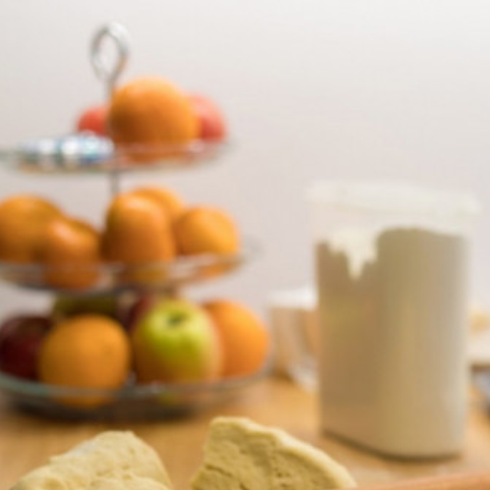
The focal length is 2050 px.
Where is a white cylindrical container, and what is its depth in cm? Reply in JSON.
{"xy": [393, 316], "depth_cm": 164.6}
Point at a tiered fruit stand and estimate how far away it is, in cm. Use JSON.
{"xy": [107, 273], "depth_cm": 174.9}
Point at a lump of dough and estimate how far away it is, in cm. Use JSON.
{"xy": [50, 489], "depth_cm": 137.4}
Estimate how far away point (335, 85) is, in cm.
201.6
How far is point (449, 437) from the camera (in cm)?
167.9
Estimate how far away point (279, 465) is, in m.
1.434
